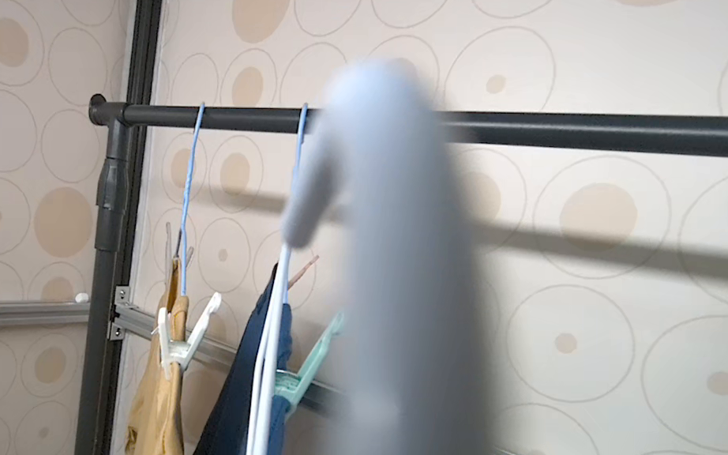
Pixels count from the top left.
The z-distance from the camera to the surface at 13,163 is 67.3 centimetres.
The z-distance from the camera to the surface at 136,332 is 80.4 centimetres.
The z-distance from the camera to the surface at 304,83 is 71.2 centimetres.
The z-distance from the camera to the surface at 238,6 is 77.2 centimetres.
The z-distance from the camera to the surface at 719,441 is 50.8 centimetres.
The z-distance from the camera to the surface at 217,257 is 76.5 centimetres.
